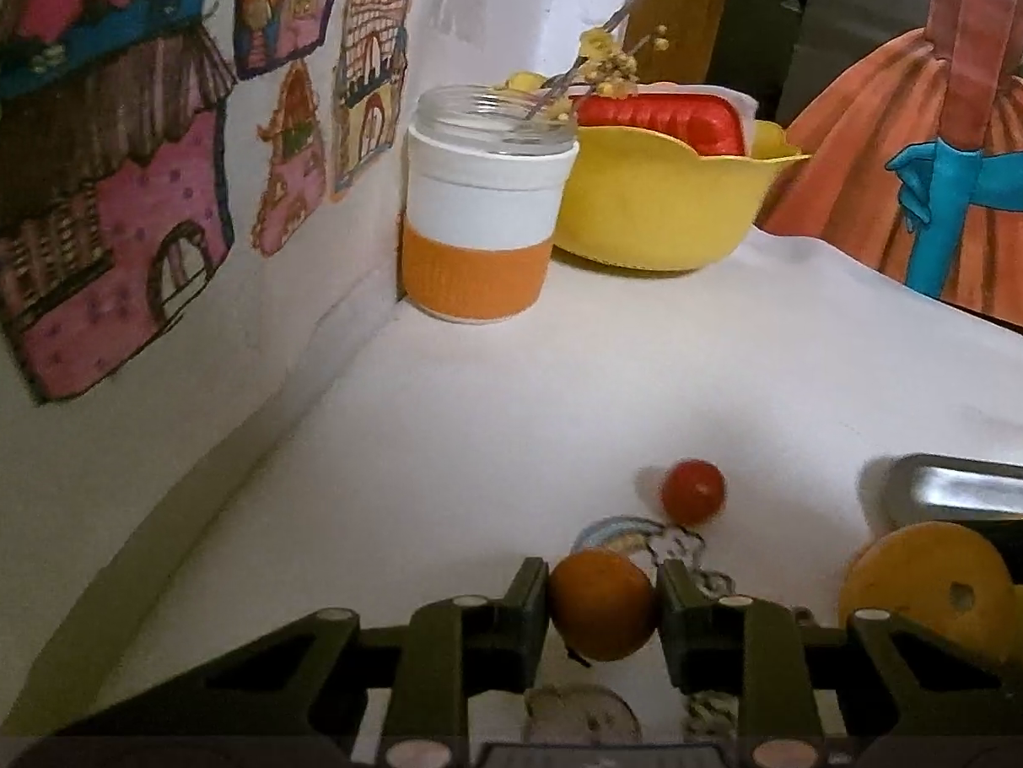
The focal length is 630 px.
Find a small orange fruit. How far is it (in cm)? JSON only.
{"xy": [603, 602], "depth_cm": 13.9}
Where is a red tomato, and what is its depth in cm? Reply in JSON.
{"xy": [691, 487], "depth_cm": 21.6}
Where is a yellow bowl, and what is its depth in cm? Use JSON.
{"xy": [649, 205], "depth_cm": 33.2}
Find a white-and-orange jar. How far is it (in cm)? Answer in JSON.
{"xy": [491, 167], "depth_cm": 25.3}
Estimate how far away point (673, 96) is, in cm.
33.6
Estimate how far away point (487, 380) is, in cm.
27.2
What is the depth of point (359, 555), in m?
0.183
